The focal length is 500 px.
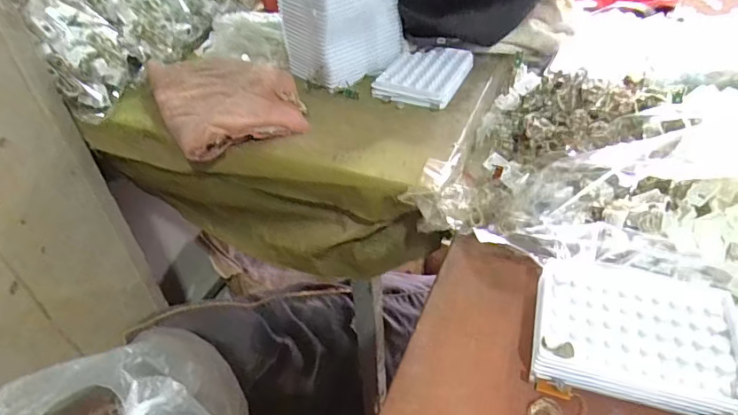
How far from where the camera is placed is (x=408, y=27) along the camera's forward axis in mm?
650

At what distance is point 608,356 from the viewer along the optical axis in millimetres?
341

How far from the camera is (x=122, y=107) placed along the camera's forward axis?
59.8 centimetres

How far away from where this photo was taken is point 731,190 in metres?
0.44

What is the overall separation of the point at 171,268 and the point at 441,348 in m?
0.87

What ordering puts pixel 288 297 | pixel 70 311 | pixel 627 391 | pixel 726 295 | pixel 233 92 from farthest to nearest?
pixel 288 297 → pixel 70 311 → pixel 233 92 → pixel 726 295 → pixel 627 391

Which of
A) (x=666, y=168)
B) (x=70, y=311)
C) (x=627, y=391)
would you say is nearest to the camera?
(x=627, y=391)

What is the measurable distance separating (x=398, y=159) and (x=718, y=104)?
331mm

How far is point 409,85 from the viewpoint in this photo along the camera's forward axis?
60.2cm

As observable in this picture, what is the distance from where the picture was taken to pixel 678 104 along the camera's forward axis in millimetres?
517

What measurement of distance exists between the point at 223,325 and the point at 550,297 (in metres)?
0.56

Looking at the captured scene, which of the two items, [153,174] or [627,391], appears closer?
[627,391]

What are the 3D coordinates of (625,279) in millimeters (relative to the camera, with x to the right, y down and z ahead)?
(200, 56, 388)

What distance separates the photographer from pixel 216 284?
122.6 centimetres

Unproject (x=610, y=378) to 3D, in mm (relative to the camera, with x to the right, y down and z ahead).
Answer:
(160, 113, 330)

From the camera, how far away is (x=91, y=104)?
58.9 cm

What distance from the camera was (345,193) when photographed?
506 millimetres

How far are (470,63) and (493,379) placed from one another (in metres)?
0.42

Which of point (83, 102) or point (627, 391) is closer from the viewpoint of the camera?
point (627, 391)

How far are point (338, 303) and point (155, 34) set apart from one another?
49.5cm

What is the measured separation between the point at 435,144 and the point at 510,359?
0.24m

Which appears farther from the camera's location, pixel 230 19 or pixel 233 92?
pixel 230 19

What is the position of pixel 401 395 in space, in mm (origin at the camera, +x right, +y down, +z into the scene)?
(23, 132, 351)
